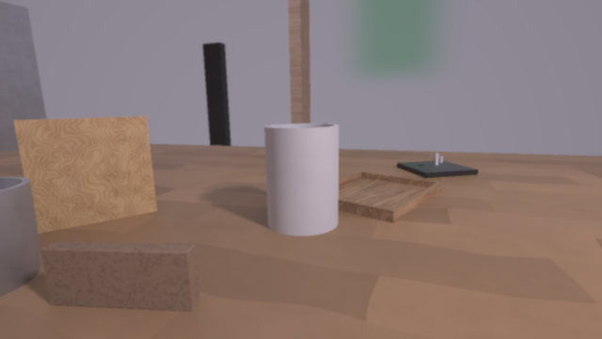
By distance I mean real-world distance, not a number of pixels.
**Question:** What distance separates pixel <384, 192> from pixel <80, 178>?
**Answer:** About 32.0 centimeters

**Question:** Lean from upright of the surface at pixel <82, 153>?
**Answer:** About 0 degrees

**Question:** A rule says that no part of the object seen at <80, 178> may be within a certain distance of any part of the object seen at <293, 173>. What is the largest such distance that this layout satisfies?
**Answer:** About 12.8 centimeters

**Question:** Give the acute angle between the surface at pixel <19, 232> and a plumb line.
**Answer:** About 2 degrees

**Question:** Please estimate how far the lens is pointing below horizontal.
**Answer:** About 11 degrees

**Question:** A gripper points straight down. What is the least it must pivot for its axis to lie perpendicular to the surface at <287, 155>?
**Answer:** About 90 degrees

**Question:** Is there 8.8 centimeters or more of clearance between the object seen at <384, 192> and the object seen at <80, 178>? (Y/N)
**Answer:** Y

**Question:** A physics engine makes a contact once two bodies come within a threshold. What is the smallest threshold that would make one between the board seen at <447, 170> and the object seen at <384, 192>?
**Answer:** About 5.9 centimeters

